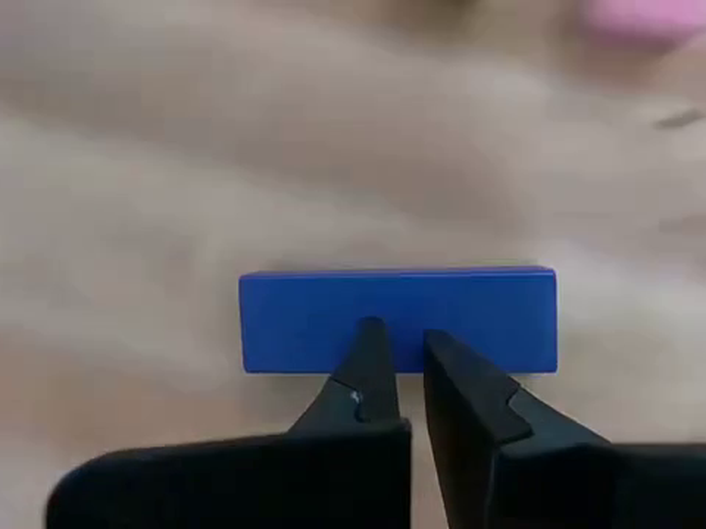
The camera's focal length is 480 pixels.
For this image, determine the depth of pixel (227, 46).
Pixel (227, 46) sits about 4.8 inches away.

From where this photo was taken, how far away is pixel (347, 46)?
Roughly 4.6 inches from the viewpoint.

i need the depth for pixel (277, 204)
That's 4.9 inches.

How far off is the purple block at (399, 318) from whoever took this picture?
Depth: 4.2 inches.

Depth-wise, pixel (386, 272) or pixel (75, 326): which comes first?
That would be pixel (386, 272).

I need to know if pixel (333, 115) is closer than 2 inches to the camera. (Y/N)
N

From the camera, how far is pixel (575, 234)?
Roughly 4.5 inches from the viewpoint.

